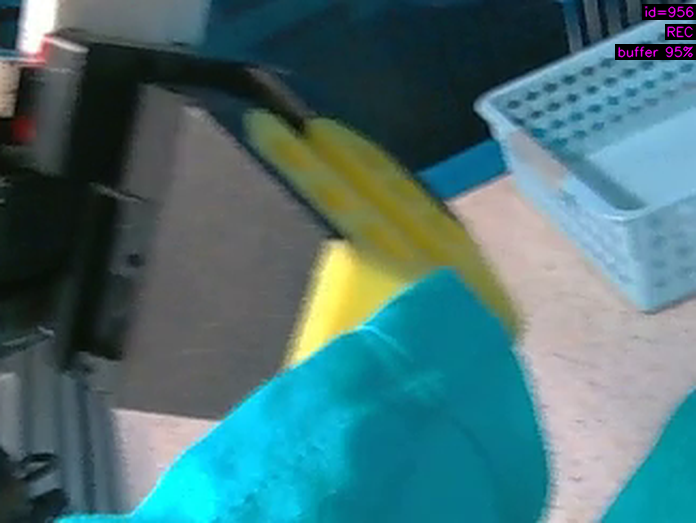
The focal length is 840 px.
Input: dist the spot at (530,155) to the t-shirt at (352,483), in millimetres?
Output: 540 millimetres
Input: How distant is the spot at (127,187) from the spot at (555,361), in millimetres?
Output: 432 millimetres
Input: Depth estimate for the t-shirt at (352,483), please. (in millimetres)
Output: 80 millimetres
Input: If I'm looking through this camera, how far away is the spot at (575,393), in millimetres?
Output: 517 millimetres
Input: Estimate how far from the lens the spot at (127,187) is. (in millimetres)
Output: 153 millimetres
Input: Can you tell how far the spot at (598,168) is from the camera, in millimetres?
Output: 696 millimetres
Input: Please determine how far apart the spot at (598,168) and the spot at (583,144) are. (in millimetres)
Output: 25 millimetres
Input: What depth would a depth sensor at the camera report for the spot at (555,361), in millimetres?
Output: 543 millimetres
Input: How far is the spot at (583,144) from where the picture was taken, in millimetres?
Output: 709 millimetres
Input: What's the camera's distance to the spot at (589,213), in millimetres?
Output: 544 millimetres
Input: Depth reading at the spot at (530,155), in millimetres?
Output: 598 millimetres
